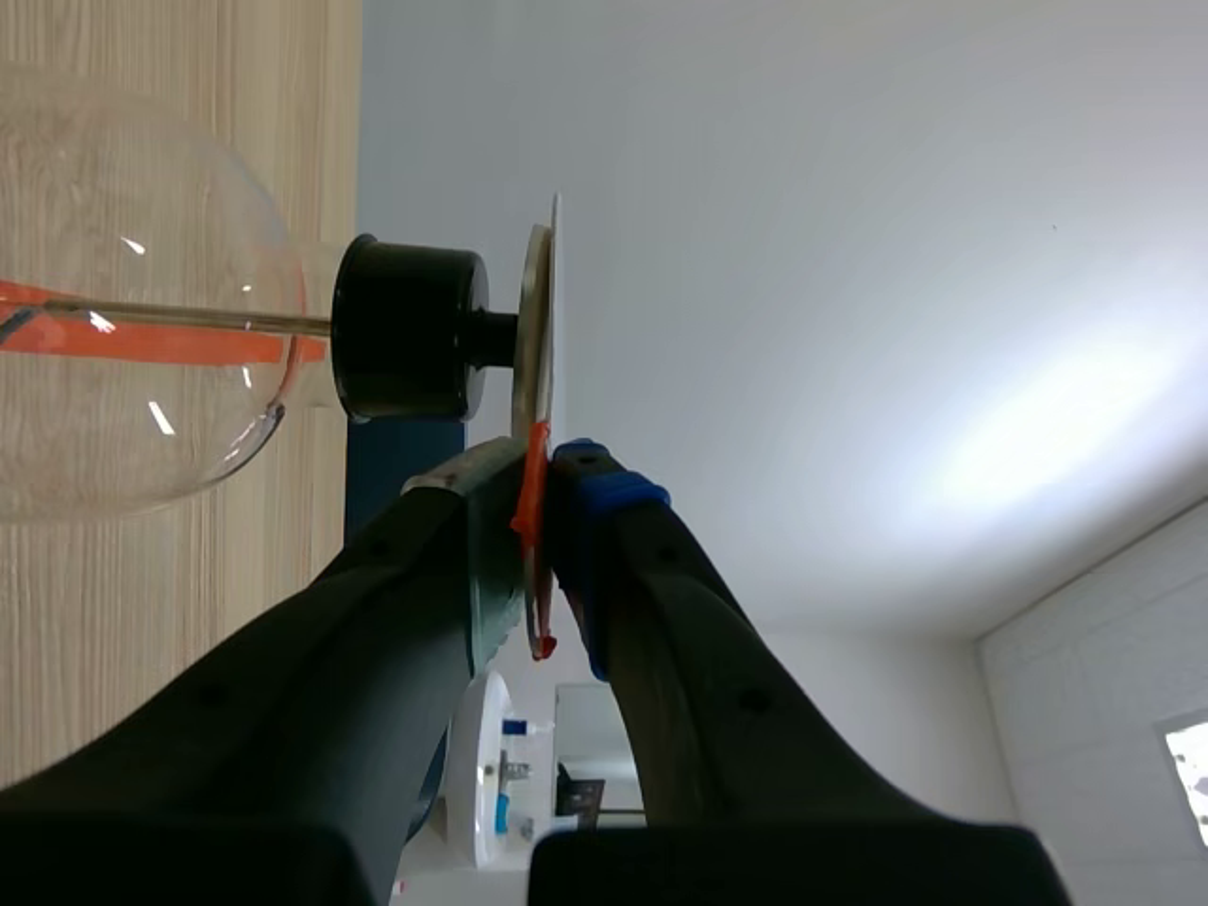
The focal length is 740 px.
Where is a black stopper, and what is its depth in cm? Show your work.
Location: (418, 335)
Edges: (423, 417), (425, 247)
Apparent size = √((425 - 423)² + (417 - 247)²) = 170 px
True size ≈ 3.4 cm
Depth = focal length · true size / apparent size = 740 · 3.4 / 170 = 14.8 cm
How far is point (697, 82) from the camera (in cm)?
96.3
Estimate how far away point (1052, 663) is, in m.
2.44
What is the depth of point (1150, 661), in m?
2.05
